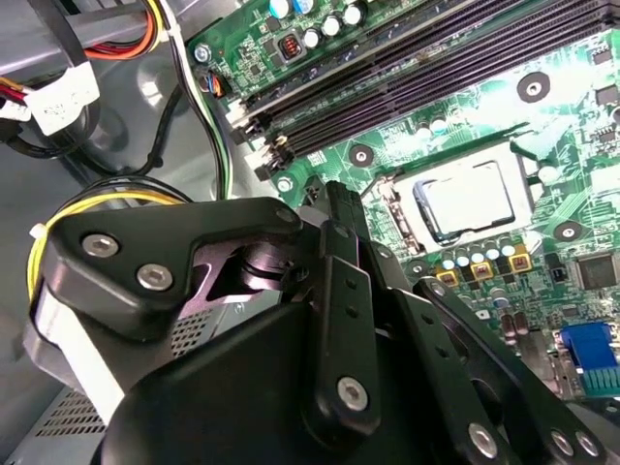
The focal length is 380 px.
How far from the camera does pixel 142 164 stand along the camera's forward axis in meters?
0.230

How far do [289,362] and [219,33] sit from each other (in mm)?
149

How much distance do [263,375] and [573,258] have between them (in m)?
0.189

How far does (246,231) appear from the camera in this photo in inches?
3.93

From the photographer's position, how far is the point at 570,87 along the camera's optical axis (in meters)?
0.148

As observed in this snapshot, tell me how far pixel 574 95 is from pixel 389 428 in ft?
0.491

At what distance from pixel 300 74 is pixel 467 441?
0.457 feet

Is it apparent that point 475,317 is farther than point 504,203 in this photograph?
No

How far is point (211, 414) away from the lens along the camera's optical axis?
0.187 ft

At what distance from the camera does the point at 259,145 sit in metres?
0.192

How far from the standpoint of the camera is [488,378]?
0.098 meters

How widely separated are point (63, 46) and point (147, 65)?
0.088m

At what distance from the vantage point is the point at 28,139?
0.208 metres

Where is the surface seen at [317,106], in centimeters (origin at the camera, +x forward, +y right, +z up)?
(17.4, 0.4, 5.7)

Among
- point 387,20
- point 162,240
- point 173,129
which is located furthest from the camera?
point 173,129

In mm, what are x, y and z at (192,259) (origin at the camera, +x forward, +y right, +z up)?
(82, -25, -6)

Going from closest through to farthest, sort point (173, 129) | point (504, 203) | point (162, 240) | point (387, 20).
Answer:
1. point (162, 240)
2. point (387, 20)
3. point (504, 203)
4. point (173, 129)

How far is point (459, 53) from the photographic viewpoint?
0.480ft

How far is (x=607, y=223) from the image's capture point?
0.580ft

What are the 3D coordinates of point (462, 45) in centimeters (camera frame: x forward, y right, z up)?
(14.6, 5.9, 7.1)

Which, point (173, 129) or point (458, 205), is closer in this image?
point (458, 205)

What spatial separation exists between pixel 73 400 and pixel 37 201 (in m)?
0.105

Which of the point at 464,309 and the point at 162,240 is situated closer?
the point at 162,240
